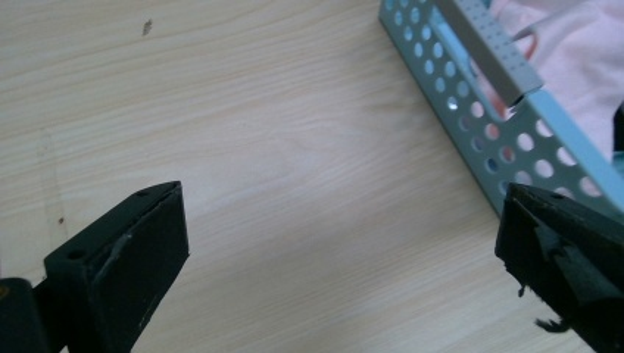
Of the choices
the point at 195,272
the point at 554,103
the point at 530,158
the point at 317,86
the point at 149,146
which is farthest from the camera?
the point at 317,86

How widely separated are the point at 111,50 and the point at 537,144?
0.276 m

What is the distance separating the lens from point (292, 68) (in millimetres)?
232

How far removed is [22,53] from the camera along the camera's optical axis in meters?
0.229

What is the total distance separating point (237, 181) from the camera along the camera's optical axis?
0.200 m

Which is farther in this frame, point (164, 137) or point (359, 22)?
point (359, 22)

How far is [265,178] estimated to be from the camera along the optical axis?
0.202 m

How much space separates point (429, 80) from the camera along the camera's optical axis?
214mm

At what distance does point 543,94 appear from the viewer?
13.0 centimetres

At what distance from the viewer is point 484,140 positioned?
0.591 ft

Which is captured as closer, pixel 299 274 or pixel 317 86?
pixel 299 274

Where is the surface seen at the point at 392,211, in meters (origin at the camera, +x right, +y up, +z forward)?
(0.051, -0.022, 0.197)

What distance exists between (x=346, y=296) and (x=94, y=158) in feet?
0.585

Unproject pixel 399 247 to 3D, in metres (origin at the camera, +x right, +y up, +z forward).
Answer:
(0.053, -0.043, 0.189)

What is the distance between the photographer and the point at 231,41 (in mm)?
239

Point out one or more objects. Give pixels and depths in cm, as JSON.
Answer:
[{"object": "pink cloth", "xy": [567, 66], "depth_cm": 19.8}]

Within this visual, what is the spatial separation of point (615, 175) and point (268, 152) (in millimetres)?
168

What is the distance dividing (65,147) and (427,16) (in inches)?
9.54
